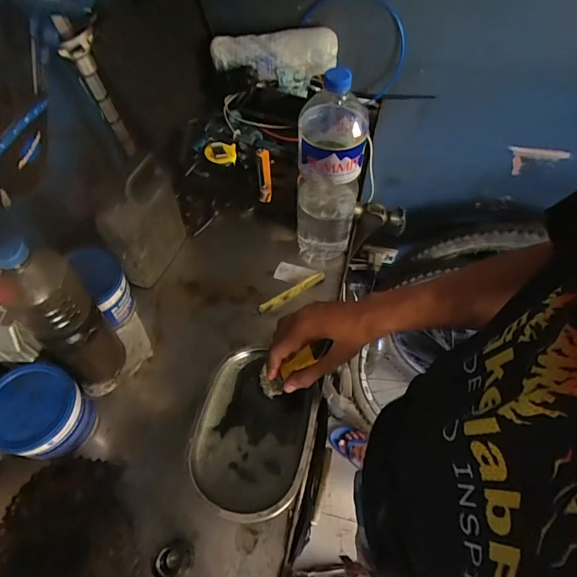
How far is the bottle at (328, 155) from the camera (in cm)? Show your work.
Endpoints: (335, 67), (332, 265)
Actual size ≈ 29.2 cm
Size in pixels = √((335 − 332)² + (265 − 67)²) = 198 px
Focal length ≈ 390 px
Depth = focal length × actual size / size in pixels = 390 × 29.2 / 198 = 57.5 cm
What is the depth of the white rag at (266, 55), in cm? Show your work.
Endpoints: (212, 59), (338, 49)
Actual size ≈ 25.7 cm
Size in pixels = √((338 − 212)² + (59 − 49)²) = 126 px
Depth = focal length × actual size / size in pixels = 390 × 25.7 / 126 = 79.5 cm
